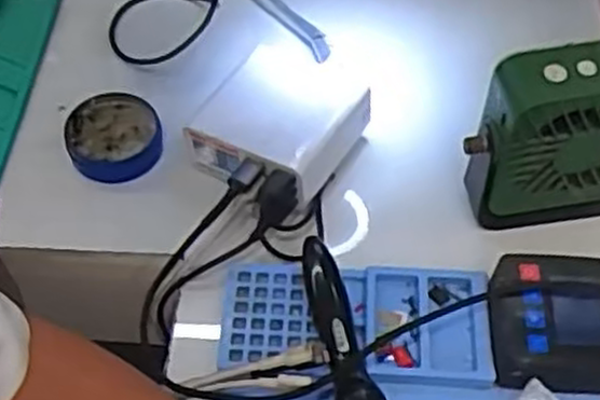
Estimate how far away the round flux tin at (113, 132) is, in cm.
54.6
